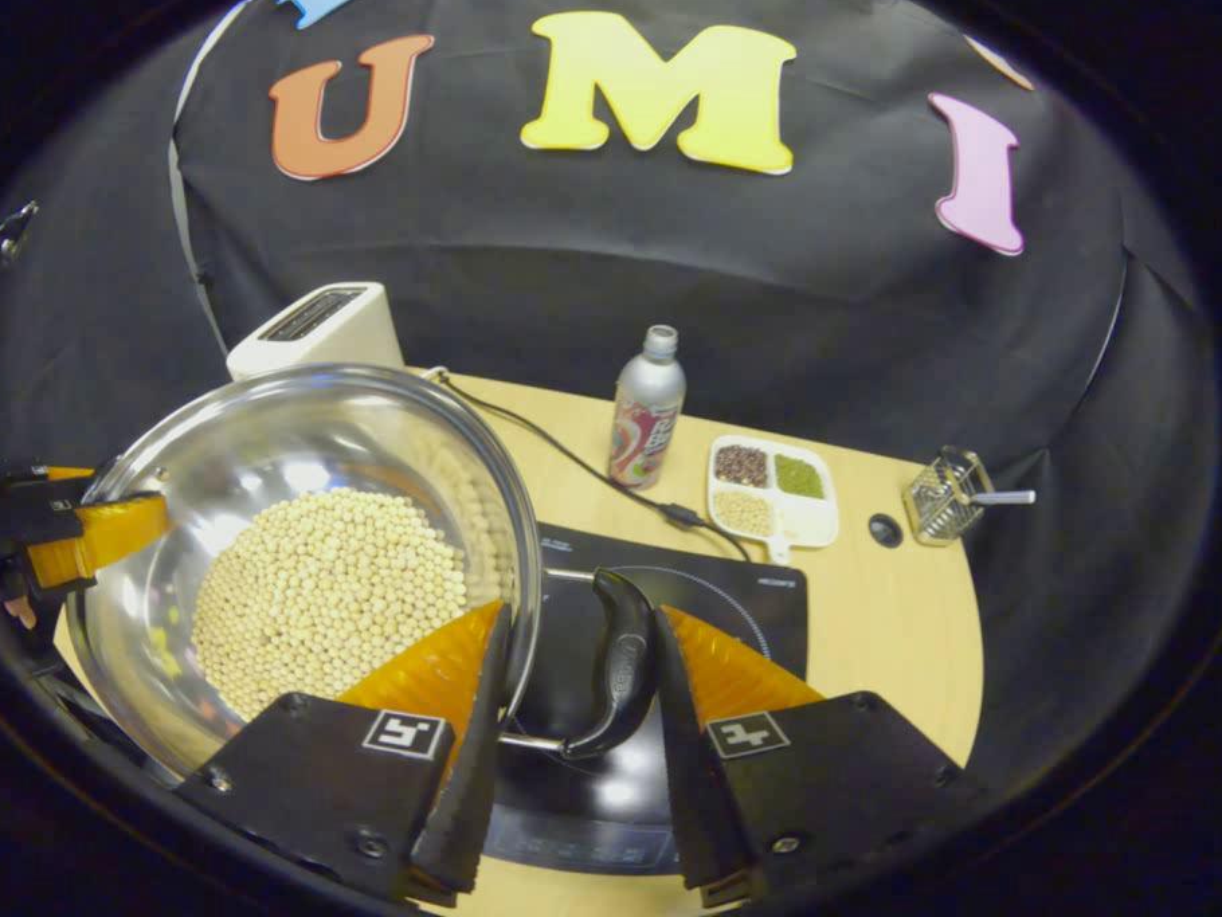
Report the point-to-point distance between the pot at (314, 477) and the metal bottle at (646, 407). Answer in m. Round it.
0.28 m
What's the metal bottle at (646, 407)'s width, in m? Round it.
0.06 m
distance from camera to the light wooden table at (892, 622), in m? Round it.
0.31 m
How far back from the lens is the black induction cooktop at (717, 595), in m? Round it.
0.31 m
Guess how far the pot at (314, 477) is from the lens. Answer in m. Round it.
0.23 m
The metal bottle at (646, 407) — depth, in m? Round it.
0.38 m
